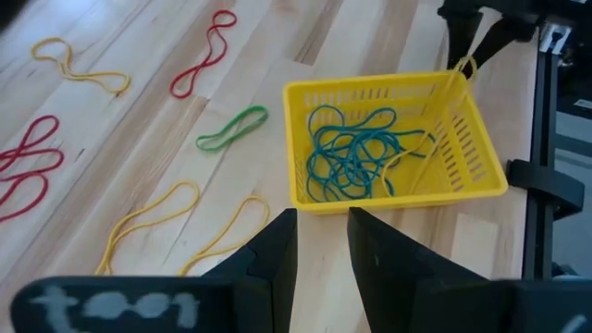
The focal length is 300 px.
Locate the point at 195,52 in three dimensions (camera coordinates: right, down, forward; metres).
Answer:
(-0.122, -0.139, 0.353)

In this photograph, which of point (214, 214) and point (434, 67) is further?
point (434, 67)

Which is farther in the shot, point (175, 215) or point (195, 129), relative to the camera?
point (195, 129)

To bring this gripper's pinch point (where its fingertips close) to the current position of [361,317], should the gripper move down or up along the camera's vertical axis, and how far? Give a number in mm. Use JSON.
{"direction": "down", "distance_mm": 94}

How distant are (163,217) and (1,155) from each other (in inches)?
7.55

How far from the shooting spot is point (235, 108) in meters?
0.316

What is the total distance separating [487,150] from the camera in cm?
22.0

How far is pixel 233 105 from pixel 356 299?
8.68 inches

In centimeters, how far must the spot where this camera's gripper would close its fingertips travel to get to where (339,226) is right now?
15.3

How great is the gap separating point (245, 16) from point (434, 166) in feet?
0.950

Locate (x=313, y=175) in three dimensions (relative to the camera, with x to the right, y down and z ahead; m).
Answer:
(0.013, 0.005, 0.270)

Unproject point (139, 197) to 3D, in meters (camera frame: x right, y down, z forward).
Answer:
(-0.147, 0.026, 0.276)

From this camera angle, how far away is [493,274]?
23.6 centimetres

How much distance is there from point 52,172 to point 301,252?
25.6 cm

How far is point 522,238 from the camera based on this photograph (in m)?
0.247

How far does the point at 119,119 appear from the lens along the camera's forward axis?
1.034ft

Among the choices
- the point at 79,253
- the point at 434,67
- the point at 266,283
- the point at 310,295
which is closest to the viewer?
the point at 266,283

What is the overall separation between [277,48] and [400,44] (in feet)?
0.470

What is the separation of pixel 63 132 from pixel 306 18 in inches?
11.96

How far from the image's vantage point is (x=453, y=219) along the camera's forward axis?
0.840 feet

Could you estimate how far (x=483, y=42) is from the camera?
25.3cm

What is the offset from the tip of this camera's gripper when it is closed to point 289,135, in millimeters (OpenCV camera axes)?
(-16, -45, 122)

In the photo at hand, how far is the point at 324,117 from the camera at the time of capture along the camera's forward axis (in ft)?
0.927

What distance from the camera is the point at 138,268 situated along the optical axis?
249mm

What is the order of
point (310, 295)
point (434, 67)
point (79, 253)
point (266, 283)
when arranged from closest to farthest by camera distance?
point (266, 283), point (310, 295), point (79, 253), point (434, 67)

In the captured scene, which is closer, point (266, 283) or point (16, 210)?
point (266, 283)

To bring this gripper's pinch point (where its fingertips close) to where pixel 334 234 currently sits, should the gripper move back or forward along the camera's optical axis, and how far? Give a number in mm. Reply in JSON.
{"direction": "forward", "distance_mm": 145}
